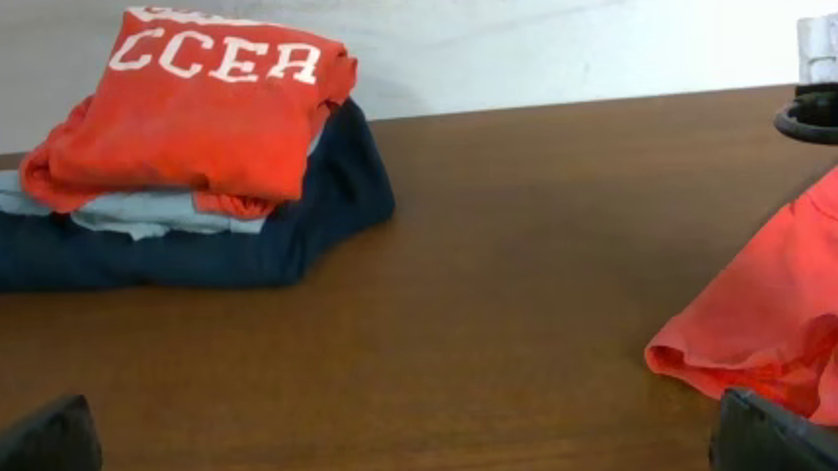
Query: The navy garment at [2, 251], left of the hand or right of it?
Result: left
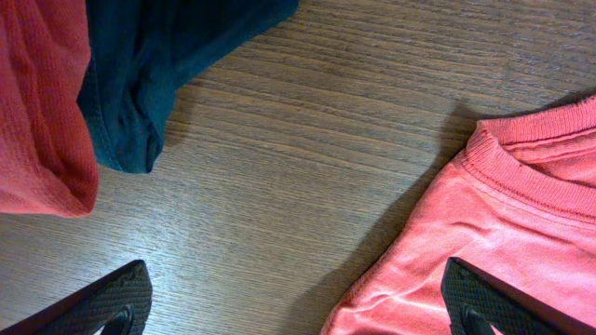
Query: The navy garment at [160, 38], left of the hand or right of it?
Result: left
